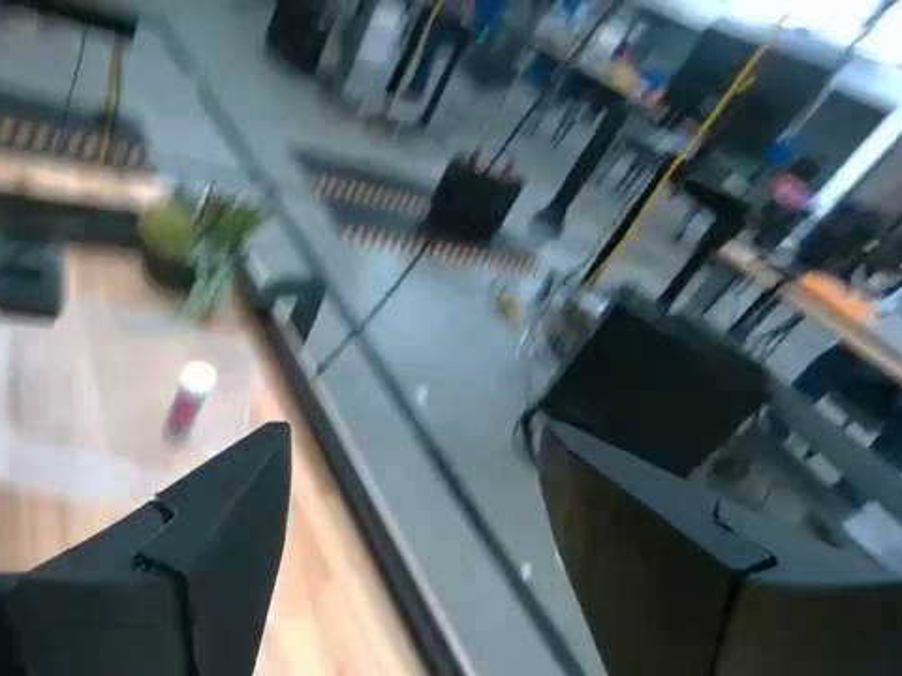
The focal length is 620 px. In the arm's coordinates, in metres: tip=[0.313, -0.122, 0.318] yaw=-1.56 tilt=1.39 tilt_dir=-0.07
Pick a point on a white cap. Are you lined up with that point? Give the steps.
White cap: at (196, 382)
Going straight down, the gripper lands: below the picture
Error right in the picture ~ -0.051 m
Error up in the picture ~ 0.320 m
Picture right, in the arm's axes = (cos(yaw), sin(yaw)) = (cos(-1.56), sin(-1.56)) = (0.011, -1.000)
Picture up, in the arm's axes = (-sin(yaw), cos(yaw)) = (1.000, 0.011)
Move = error right * picture right + error up * picture up = -0.051 * (0.011, -1.000) + 0.320 * (1.000, 0.011) = (0.319, 0.055) m
Target = tip + move = (0.313, -0.122) + (0.319, 0.055) = (0.632, -0.067) m
Length of the move = sqrt(0.319**2 + 0.055**2) = 0.324 m
Lined up (within 0.02 m)? 0.324 >= 0.02, so no
